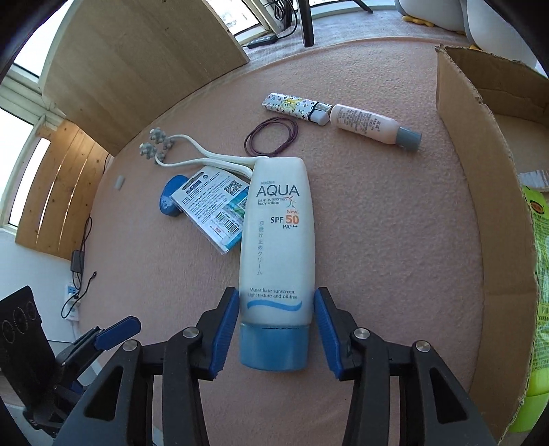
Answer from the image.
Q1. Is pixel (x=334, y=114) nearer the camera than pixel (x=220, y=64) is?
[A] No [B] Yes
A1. B

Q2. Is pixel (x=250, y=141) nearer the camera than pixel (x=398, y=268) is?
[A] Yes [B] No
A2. B

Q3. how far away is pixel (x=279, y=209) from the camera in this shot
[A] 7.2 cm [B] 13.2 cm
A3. B

